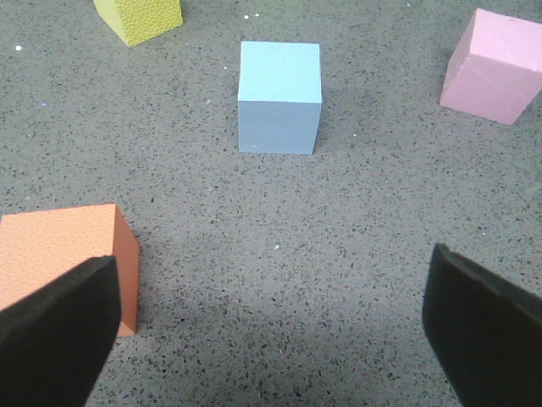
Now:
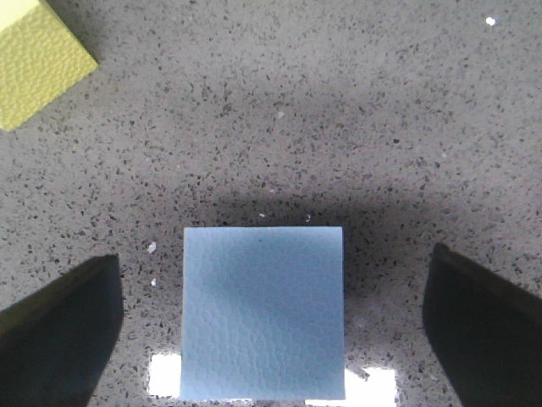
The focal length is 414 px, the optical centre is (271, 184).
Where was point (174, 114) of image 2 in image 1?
[224, 45]
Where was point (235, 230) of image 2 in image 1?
[266, 43]
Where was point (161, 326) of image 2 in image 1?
[212, 136]
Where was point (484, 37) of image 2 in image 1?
[395, 23]
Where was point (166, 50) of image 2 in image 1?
[221, 20]
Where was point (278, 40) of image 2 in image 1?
[283, 19]
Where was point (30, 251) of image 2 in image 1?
[135, 99]
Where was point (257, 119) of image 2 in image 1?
hidden
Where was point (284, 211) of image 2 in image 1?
hidden
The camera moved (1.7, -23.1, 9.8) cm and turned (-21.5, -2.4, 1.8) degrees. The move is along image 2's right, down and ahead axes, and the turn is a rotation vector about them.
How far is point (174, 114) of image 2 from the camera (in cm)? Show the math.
Same point in image 1: (224, 45)
Lens distortion: small
With the camera's turn undone = (224, 45) rotated by (21.5, 2.4, -1.8) degrees = (225, -161)
Parallax in y = -161 − 114 = -275 px
Pixels from centre = -161 − 184 = -345 px
Depth = (focal length × move down − pixels from centre × move ahead) ÷ parallax = (414 × (-23.1) − (-345) × 9.8) ÷ (-275) = (-9563.4 − (-3381)) ÷ (-275) = -6182.4 ÷ (-275) = 22.5 cm
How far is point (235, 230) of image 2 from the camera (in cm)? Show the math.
Same point in image 1: (266, 43)
Lens distortion: small
With the camera's turn undone = (266, 43) rotated by (21.5, 2.4, -1.8) degrees = (276, -167)
Parallax in y = -167 − 230 = -397 px
Pixels from centre = -167 − 184 = -351 px
Depth = (focal length × move down − pixels from centre × move ahead) ÷ parallax = (414 × (-23.1) − (-351) × 9.8) ÷ (-397) = (-9563.4 − (-3439.8)) ÷ (-397) = -6123.6 ÷ (-397) = 15.4 cm
